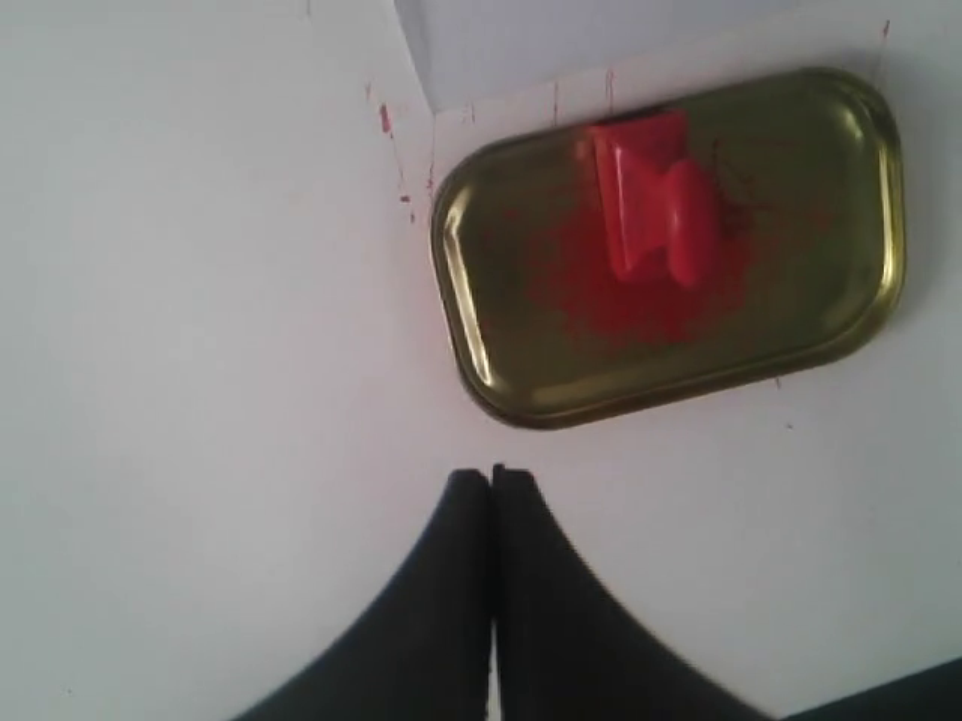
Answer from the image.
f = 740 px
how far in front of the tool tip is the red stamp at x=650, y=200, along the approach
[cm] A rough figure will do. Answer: 8cm
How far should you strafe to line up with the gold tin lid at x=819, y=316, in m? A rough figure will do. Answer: 0.10m to the right
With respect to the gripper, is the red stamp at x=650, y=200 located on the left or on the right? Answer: right
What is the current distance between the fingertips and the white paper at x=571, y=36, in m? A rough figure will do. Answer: 0.14m
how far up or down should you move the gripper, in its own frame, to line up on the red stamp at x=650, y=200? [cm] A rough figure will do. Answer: 4cm up
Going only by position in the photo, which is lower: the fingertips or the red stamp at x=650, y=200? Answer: the fingertips
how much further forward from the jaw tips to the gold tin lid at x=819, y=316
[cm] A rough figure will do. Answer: 11cm
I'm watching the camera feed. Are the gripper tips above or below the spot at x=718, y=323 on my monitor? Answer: below
